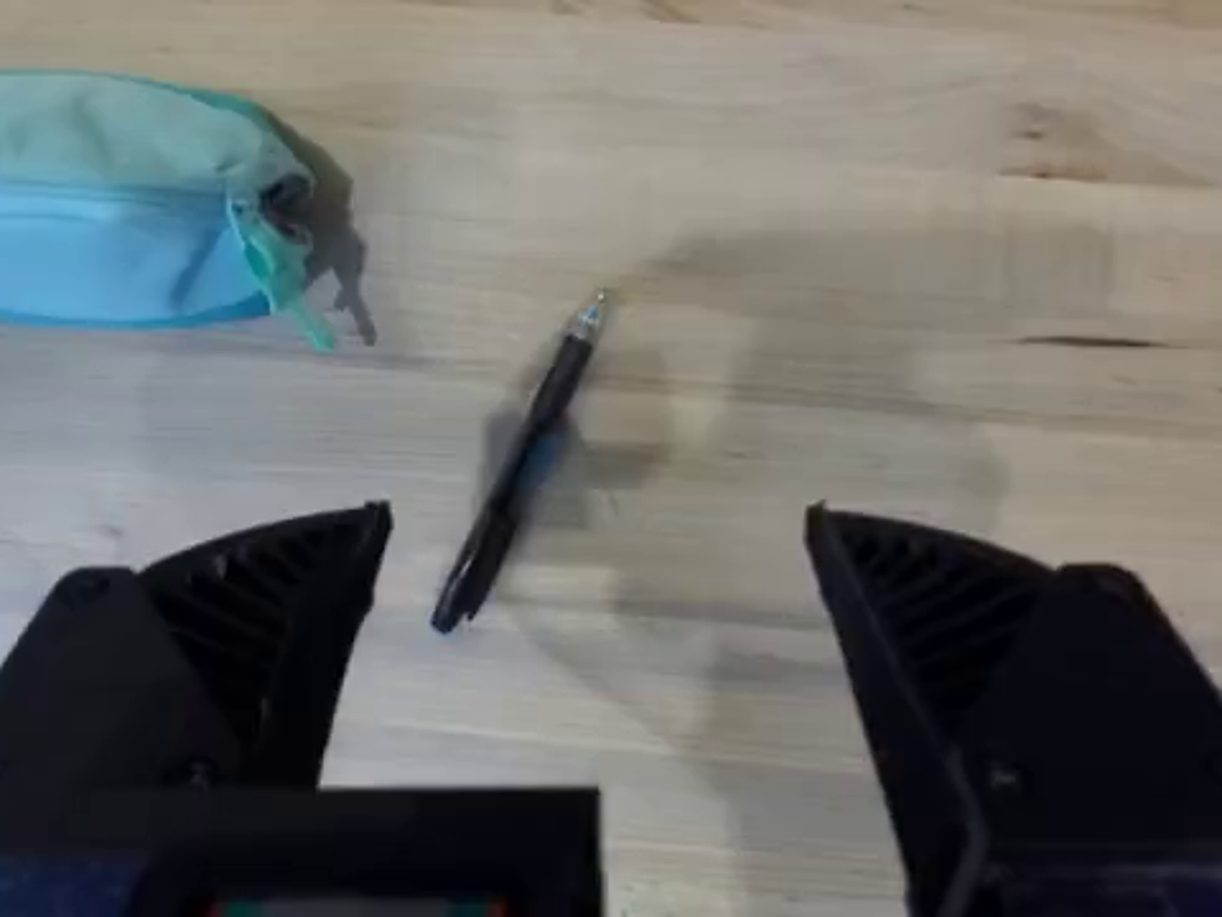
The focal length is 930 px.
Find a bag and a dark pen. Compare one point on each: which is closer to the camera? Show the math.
Bag: at (54, 199), depth ≈ 27.0 cm
Dark pen: at (530, 459), depth ≈ 36.1 cm
Depths: 27.0 < 36.1
Closer: bag
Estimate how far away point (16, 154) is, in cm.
27.6
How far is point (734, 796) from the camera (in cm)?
38.1
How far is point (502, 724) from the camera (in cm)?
38.1
